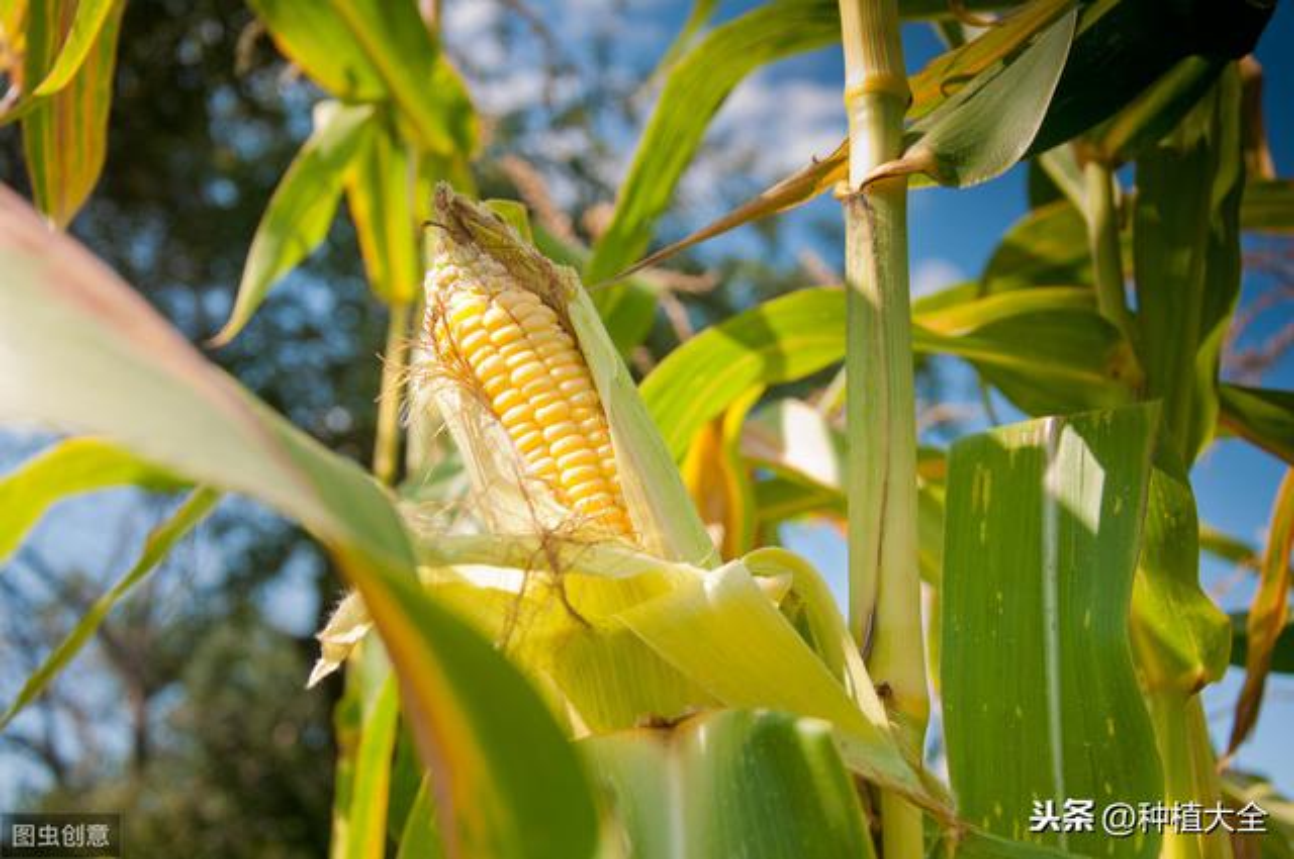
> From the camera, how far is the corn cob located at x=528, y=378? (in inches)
25.9
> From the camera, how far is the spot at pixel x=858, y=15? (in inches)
26.1
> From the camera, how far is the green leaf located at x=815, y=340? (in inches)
35.2
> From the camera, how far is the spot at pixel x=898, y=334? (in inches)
24.5
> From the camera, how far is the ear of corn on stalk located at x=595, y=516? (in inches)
25.2
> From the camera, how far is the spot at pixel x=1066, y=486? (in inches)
27.9
